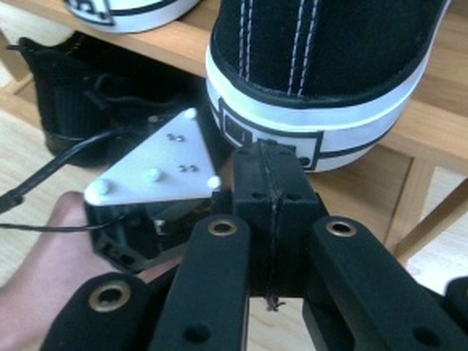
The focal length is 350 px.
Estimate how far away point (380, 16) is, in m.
0.099
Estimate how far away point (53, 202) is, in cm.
33.6
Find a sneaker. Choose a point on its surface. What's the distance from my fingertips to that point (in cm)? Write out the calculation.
Where the fingertips would meet: at (253, 177), depth ≈ 11.2 cm
Sneaker: at (325, 31), depth ≈ 10.3 cm
Forward = object depth − fingertip depth = 10.3 − 11.2 = -0.9 cm
Right of the fingertips ≈ 2.0 cm
Down from the fingertips ≈ -4.4 cm
Total distance = √(forward² + right² + down²) = √((-0.9)² + 2.0² + (-4.4)²) = 4.9 cm
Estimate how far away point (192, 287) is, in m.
0.057
